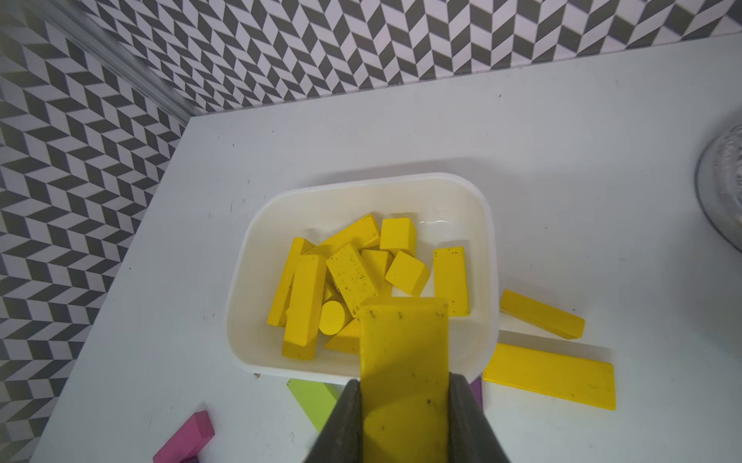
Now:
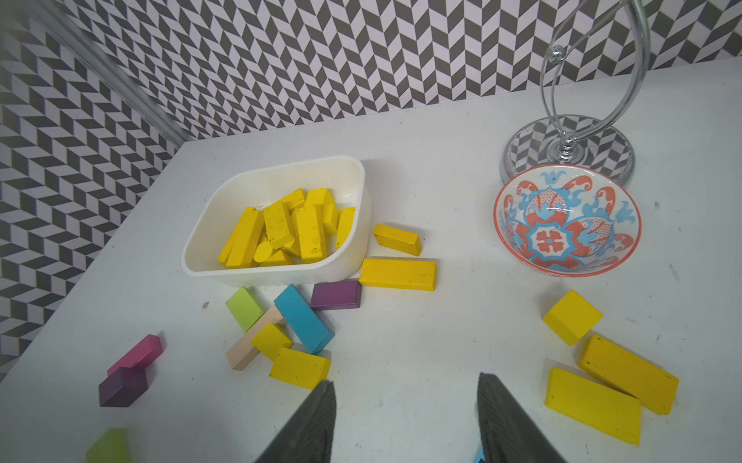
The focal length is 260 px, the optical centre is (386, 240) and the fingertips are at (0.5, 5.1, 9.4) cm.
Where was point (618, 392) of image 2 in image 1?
out of view
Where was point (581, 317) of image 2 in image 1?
out of view
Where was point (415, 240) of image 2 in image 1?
[579, 330]
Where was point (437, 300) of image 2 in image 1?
[620, 425]
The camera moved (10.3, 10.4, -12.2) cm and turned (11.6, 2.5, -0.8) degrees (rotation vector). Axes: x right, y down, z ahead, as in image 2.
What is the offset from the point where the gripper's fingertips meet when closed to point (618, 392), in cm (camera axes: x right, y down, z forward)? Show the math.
Same point in image 1: out of view, so can't triangulate
Estimated depth ≈ 20.6 cm
Right of the camera ≈ 18.4 cm
Down from the camera ≈ 11.3 cm
From the fingertips = (right, down, depth) - fingertips = (18.4, 11.3, 20.6) - (0.5, 5.1, 9.4) = (17.9, 6.2, 11.2) cm
Between the fingers? no
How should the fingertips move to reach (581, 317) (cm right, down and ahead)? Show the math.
Same point in image 1: out of view, so can't triangulate
Estimated depth ≈ 22.7 cm
Right of the camera ≈ 16.9 cm
Down from the camera ≈ 6.3 cm
From the fingertips = (right, down, depth) - fingertips = (16.9, 6.3, 22.7) - (0.5, 5.1, 9.4) = (16.4, 1.2, 13.3) cm
Between the fingers? no
